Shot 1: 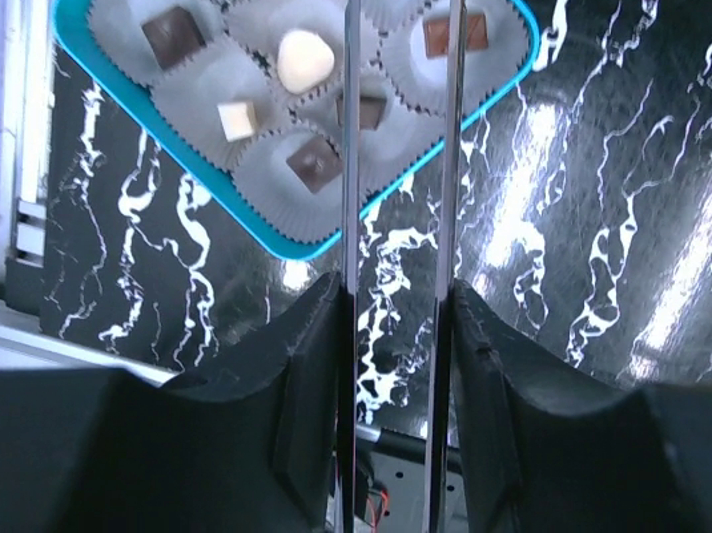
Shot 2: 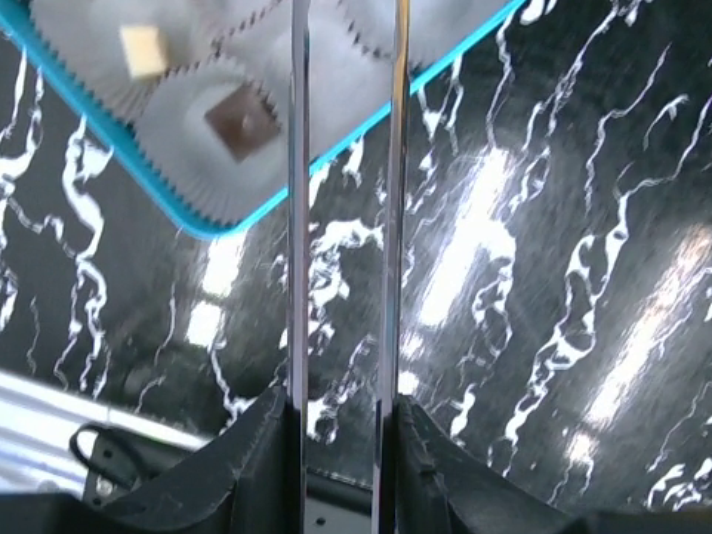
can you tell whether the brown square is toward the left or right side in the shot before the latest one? Right.
